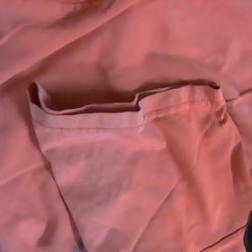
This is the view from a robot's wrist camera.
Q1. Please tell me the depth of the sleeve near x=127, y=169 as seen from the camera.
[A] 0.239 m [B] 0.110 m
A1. A

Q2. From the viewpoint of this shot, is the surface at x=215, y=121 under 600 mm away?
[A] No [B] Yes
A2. B

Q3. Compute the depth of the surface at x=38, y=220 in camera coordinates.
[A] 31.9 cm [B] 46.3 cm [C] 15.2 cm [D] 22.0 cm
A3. D

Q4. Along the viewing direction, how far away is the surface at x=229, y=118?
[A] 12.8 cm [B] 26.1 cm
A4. B

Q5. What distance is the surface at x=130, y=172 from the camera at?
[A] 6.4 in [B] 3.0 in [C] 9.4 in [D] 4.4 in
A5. C

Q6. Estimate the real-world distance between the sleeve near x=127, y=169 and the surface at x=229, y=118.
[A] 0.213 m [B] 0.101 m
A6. B

